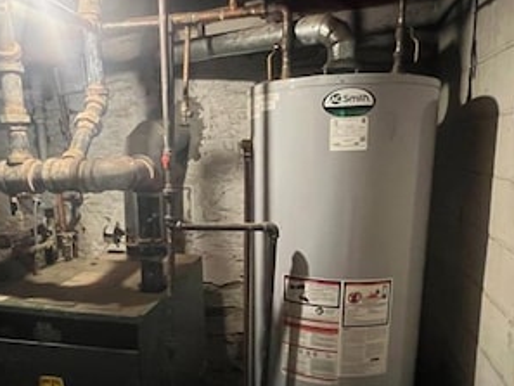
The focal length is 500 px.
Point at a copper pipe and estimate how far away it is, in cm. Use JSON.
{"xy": [189, 18], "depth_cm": 199.9}
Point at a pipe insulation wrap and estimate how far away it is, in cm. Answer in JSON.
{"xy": [47, 177], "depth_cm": 167.5}
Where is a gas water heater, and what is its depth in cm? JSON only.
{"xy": [340, 284], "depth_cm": 148.6}
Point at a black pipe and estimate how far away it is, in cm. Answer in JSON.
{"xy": [270, 302], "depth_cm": 159.6}
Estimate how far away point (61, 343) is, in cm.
155.3
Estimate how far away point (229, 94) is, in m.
2.17
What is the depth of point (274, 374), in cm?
164.6
